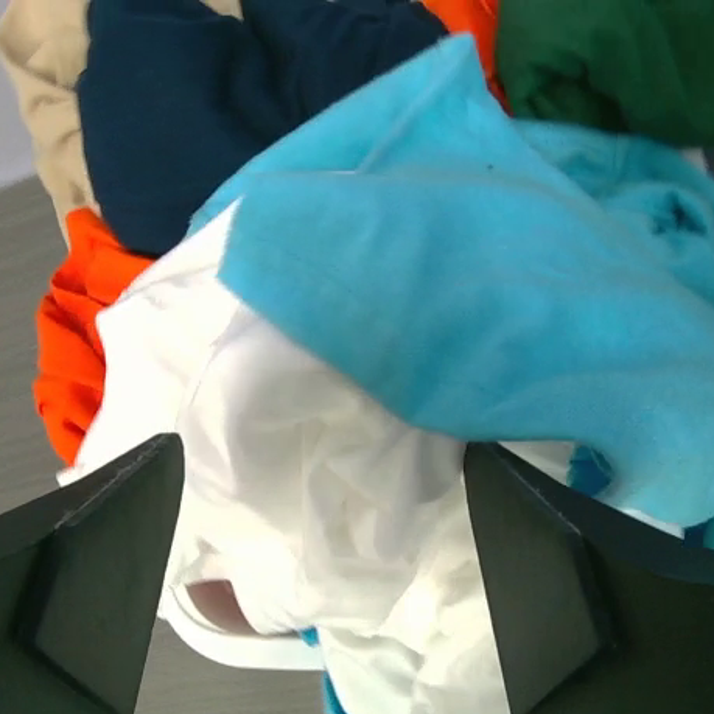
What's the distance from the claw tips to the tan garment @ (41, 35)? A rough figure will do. 26 cm.
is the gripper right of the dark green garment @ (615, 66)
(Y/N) N.
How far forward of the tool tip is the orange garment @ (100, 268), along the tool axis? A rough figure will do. 16 cm.
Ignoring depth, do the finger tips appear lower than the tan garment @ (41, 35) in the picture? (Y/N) Y.
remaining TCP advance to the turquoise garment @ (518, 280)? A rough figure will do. 4 cm.
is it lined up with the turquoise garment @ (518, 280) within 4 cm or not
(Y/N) N.
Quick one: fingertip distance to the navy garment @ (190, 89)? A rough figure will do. 17 cm.
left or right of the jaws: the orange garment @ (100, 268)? Left.
